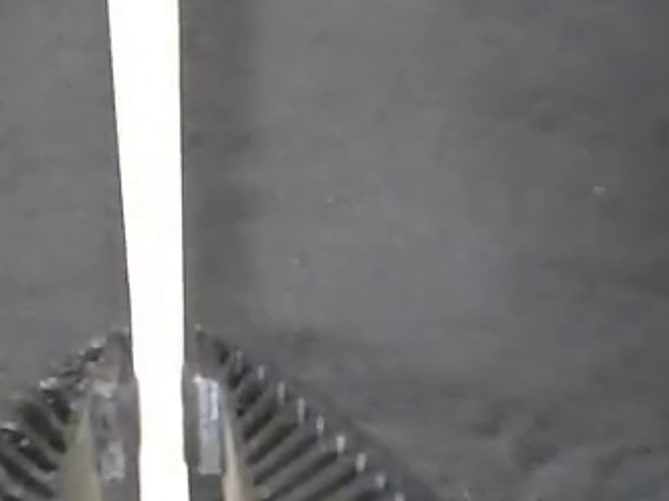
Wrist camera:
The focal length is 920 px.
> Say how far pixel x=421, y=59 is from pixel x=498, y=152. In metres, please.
It comes to 0.017 metres.
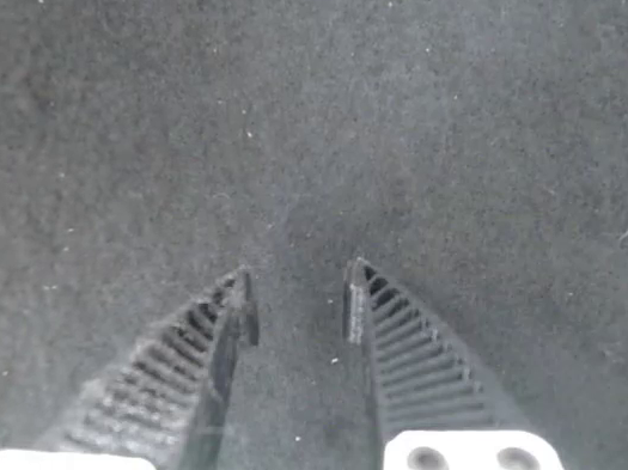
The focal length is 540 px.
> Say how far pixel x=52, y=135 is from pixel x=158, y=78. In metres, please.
It comes to 0.032 metres.
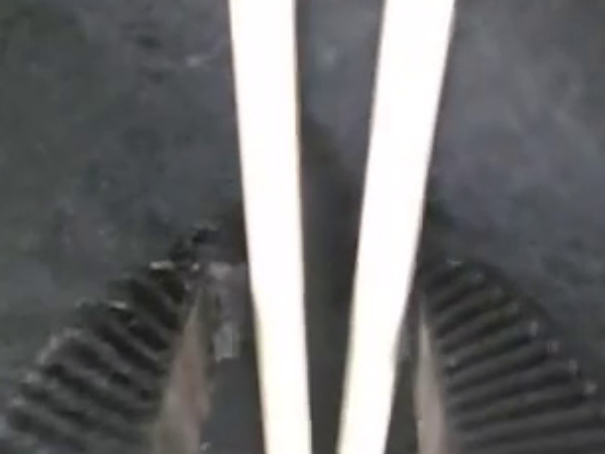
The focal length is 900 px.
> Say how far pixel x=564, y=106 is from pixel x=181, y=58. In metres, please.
It comes to 0.047 metres.
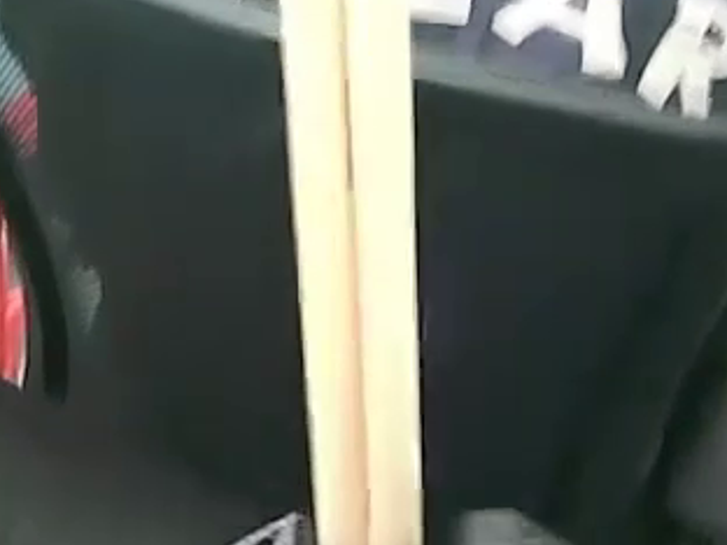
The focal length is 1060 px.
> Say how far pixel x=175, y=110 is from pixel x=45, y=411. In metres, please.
It comes to 0.149 metres.
